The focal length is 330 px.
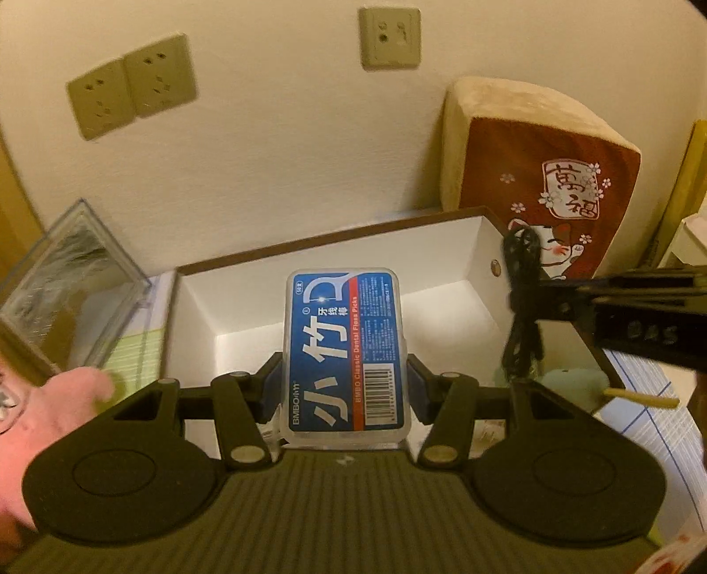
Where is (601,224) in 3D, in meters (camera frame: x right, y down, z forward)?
(0.322, -0.071, 0.319)

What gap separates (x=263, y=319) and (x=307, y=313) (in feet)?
0.828

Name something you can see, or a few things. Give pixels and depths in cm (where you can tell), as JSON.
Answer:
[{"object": "clear plastic case", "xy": [75, 283]}, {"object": "pink plush toy", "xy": [53, 411]}, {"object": "blue label", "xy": [346, 351], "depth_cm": 13.6}, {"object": "open white box", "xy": [442, 265], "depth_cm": 38.9}, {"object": "black cable", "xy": [524, 309]}]

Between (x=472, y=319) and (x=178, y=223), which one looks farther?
(x=178, y=223)

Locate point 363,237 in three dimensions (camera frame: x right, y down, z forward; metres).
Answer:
(0.019, -0.043, 0.330)

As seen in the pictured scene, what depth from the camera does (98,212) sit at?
1.219 ft

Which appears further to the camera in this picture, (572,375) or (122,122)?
(122,122)

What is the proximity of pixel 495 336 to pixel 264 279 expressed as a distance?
0.271 m

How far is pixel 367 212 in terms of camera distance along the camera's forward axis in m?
0.522

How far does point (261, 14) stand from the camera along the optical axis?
0.286 metres

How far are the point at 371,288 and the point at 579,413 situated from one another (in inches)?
4.11

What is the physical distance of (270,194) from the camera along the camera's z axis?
454 millimetres

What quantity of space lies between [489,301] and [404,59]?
1.110 feet

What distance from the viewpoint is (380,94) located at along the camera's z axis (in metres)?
0.399

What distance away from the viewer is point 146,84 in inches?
11.56

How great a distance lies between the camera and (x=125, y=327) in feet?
1.291

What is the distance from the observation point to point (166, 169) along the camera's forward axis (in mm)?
377
